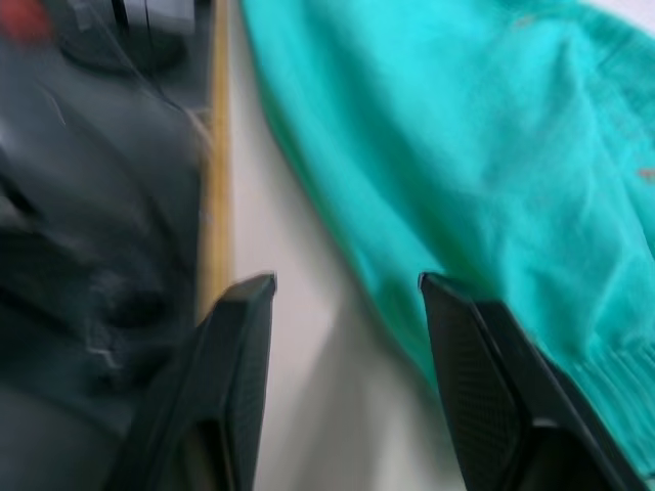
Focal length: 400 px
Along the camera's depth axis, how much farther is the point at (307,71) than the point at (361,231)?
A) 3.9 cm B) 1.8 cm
A)
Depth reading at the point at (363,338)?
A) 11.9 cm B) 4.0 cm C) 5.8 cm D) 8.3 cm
A)
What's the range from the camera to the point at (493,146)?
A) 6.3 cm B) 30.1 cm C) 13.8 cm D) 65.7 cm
C)
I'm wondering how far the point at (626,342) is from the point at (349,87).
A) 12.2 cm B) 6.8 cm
A)
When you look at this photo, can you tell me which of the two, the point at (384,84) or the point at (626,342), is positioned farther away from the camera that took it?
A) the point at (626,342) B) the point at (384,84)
B)
